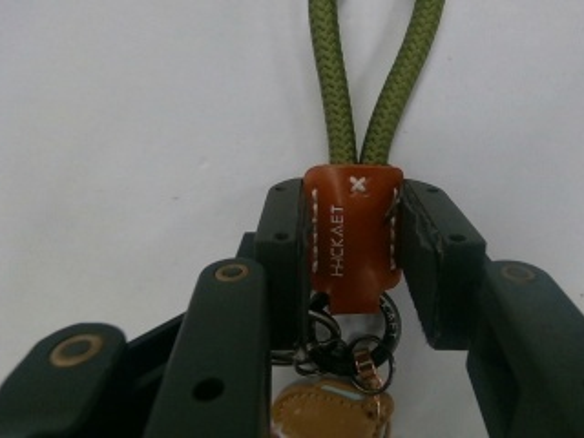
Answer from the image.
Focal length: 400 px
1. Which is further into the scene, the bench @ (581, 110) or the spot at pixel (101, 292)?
the spot at pixel (101, 292)
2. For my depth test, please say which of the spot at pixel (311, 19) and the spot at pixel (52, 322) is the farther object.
the spot at pixel (52, 322)
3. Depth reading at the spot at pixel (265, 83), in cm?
11.0 centimetres
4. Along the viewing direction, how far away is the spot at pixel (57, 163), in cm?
11.9 centimetres
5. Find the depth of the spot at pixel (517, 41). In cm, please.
10.2 centimetres
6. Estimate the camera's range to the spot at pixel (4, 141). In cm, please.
12.0 centimetres
